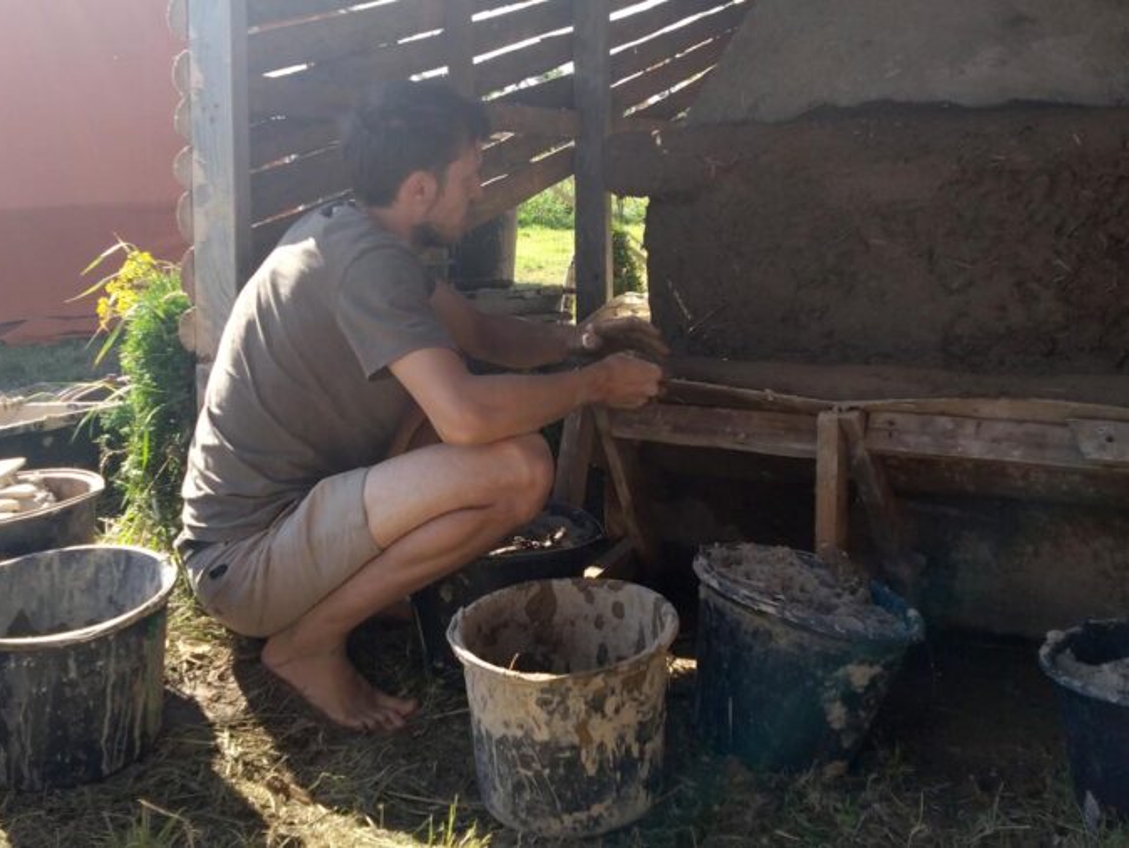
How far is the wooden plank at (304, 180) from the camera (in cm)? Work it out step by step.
Endpoints: (250, 200), (344, 167)
Actual size ≈ 33.7 cm
Apparent size = √((344 − 250)² + (200 − 167)²) = 100 px
Focal length ≈ 1270 px
Distance = focal length × actual size / apparent size = 1270 × 33.7 / 100 = 428.0 cm
